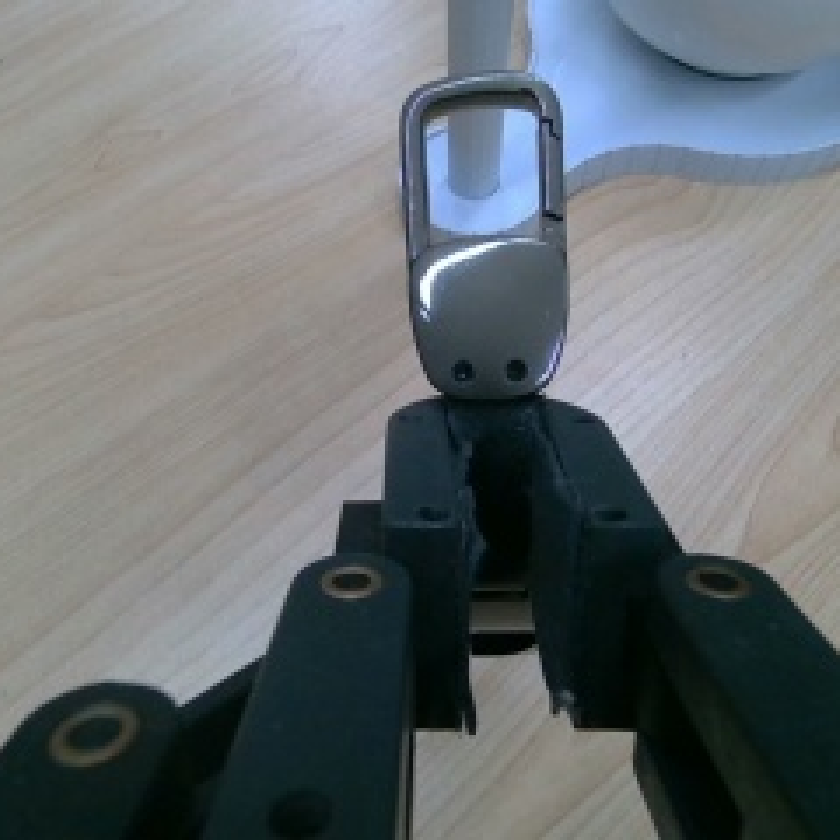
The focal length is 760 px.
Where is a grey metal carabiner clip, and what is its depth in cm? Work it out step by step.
Position in the image: (488, 281)
Edges: (479, 75), (492, 396)
Size in the image = sqrt((492 - 479)**2 + (396 - 75)**2) = 321 px
True size ~ 5.0 cm
Distance from the camera = focal length * true size / size in the image = 760 * 5.0 / 321 = 11.8 cm
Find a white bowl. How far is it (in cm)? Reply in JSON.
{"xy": [729, 36], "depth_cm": 27.0}
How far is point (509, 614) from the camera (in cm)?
11.3
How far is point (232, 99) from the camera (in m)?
0.331
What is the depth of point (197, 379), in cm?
27.3
